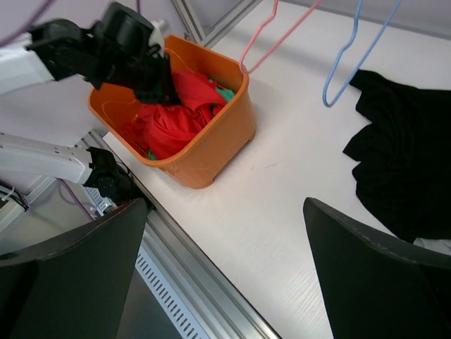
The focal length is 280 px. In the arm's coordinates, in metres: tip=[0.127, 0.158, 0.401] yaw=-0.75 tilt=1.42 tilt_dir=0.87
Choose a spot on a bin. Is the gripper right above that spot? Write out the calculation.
Bin: pixel (194, 166)
Spot straight below the gripper: (298, 292)
Error right in the image: about -0.159 m
Error up in the image: about 0.222 m
Image right, in the arm's axes = (cos(yaw), sin(yaw)) = (cos(-0.75), sin(-0.75)) = (0.732, -0.682)
Image up, in the arm's axes = (-sin(yaw), cos(yaw)) = (0.682, 0.732)
Move = error right * image right + error up * image up = -0.159 * (0.732, -0.682) + 0.222 * (0.682, 0.732) = (0.035, 0.271) m
Goal = tip + move = (0.127, 0.158) + (0.035, 0.271) = (0.162, 0.429) m
Distance to move = sqrt(0.035^2 + 0.271^2) = 0.273 m
Lined up (within 0.02 m)? 0.273 >= 0.02, so no
